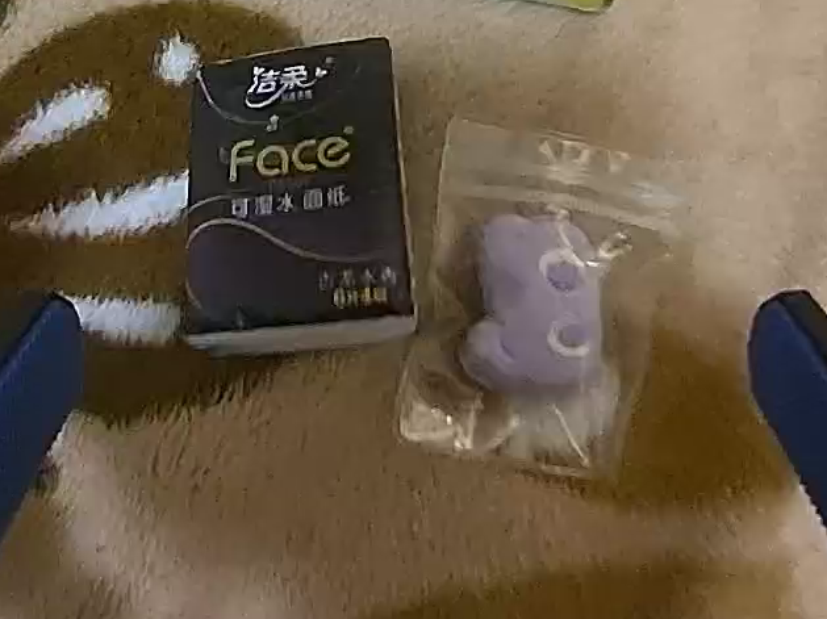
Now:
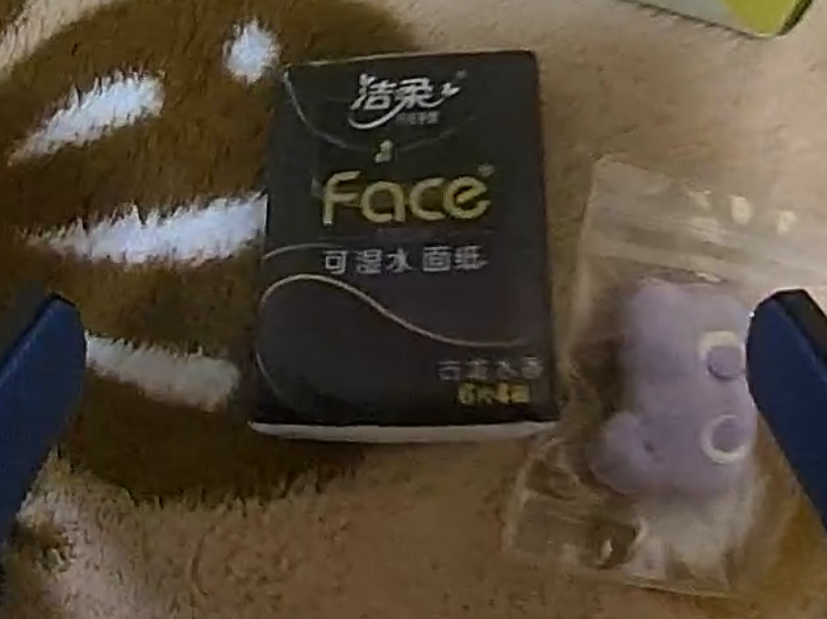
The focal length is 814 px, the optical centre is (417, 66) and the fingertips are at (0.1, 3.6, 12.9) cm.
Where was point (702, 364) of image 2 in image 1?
[544, 277]
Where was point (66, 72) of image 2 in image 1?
[31, 90]
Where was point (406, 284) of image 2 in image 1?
[292, 220]
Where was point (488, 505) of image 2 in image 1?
[383, 401]
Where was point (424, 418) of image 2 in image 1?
[311, 319]
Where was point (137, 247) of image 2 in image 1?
[97, 222]
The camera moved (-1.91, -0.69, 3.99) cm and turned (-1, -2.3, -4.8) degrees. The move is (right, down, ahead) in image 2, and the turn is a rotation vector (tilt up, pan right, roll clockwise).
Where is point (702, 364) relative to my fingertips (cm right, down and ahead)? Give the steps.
Match in image 1: (544, 277)
Lens distortion: too large to triangulate
Depth by eye: about 12.7 cm
Right of the camera: about 4.9 cm
Down from the camera: about 5.1 cm
Offset = (right, down, depth) - fingertips = (4.9, 5.1, 12.7) - (0.1, 3.6, 12.9) = (4.8, 1.5, -0.2) cm
Between the fingers? maybe
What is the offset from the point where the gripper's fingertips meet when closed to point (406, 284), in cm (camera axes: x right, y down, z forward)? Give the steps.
Match in image 1: (292, 220)
Lens distortion: small
Corrected for the turn = (292, 220) rotated by (1, 2.3, 4.8) degrees = (314, 195)
Parallax in x = 314 - 406 = -92 px
Pixels from centre = 314 - 417 = -103 px
Depth = (focal length * move right - pixels from centre * move ahead) / parallax = (814 * (-1.91) - (-103) * 3.99) / (-92) = (-1554.74 - (-410.97)) / (-92) = -1143.77 / (-92) = 12.4 cm
Right of the camera = (x - centre x) * depth / focal length = (406 - 417) * 12.4 / 814 = -0.2 cm
Down from the camera = (y - centre y) * depth / focal length = (284 - 66) * 12.4 / 814 = 3.3 cm
Offset = (right, down, depth) - fingertips = (-0.2, 3.3, 12.4) - (0.1, 3.6, 12.9) = (-0.3, -0.3, -0.5) cm
Between the fingers? yes
